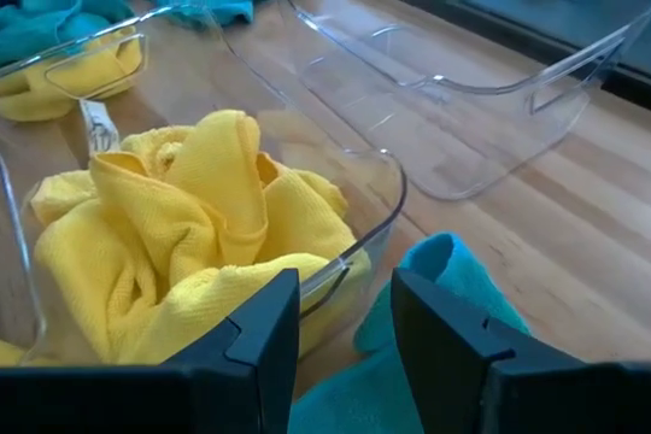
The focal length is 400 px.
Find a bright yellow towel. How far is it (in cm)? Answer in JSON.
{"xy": [187, 217], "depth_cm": 22.3}
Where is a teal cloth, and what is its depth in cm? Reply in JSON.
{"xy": [10, 31], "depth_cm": 37.5}
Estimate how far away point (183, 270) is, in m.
0.217
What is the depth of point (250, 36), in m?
0.471
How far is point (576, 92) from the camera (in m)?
0.359
